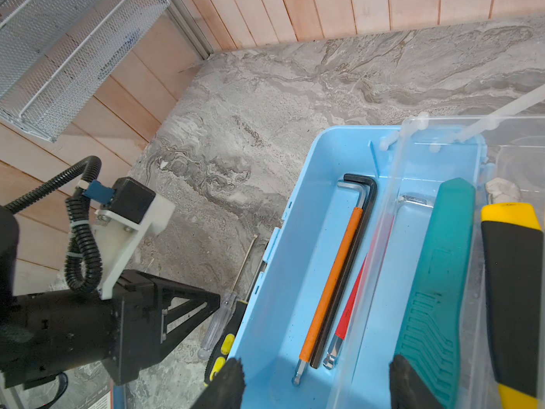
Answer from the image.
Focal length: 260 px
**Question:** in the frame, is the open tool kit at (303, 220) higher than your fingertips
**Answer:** yes

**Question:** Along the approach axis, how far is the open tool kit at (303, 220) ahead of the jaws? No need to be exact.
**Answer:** 179 millimeters

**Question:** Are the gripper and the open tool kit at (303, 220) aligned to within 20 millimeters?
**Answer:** no

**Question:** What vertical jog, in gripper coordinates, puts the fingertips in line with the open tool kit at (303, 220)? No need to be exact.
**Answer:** 31 millimeters down

